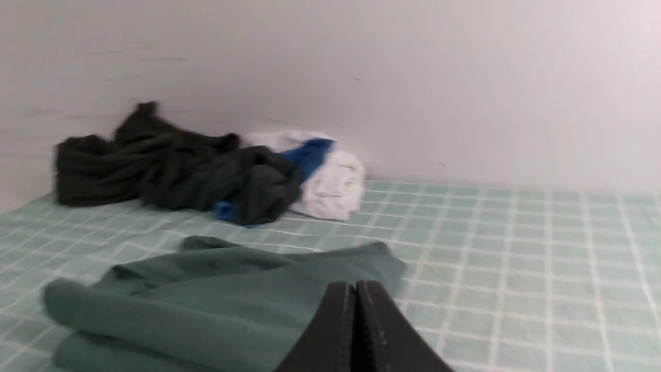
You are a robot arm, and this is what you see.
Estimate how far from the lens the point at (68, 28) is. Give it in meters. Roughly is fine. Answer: It's roughly 0.88 m from the lens.
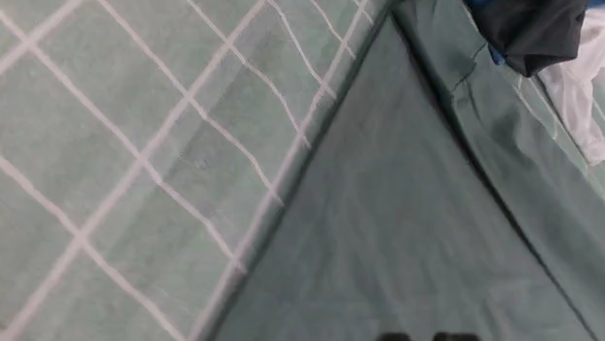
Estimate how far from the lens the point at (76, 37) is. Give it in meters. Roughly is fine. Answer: It's roughly 0.28 m from the lens.
